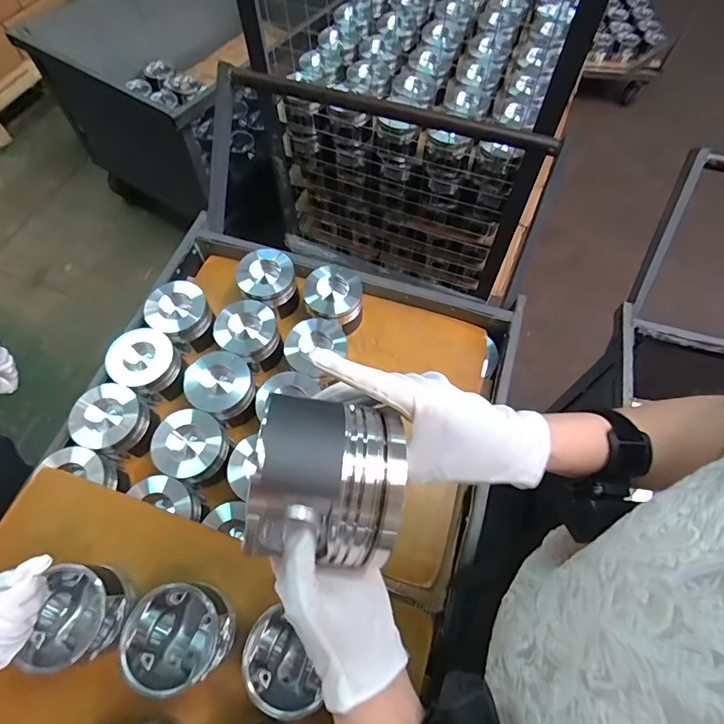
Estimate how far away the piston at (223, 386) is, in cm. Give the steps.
Endpoints: (183, 386), (255, 386)
Physical size ≈ 13.2 cm
Size in the image = 255 - 183 = 72 px
Focal length ≈ 440 px
Depth = focal length * physical size / size in the image = 440 * 13.2 / 72 = 80.7 cm
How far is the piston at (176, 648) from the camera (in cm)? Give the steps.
Endpoints: (119, 640), (234, 640)
Physical size ≈ 14.5 cm
Size in the image = 234 - 119 = 115 px
Depth = focal length * physical size / size in the image = 440 * 14.5 / 115 = 55.5 cm
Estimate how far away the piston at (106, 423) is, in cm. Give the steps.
Endpoints: (67, 422), (157, 422)
Physical size ≈ 15.9 cm
Size in the image = 157 - 67 = 90 px
Depth = focal length * physical size / size in the image = 440 * 15.9 / 90 = 77.7 cm
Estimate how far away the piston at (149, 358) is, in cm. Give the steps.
Endpoints: (103, 363), (185, 363)
Physical size ≈ 15.1 cm
Size in the image = 185 - 103 = 82 px
Depth = focal length * physical size / size in the image = 440 * 15.1 / 82 = 81.0 cm
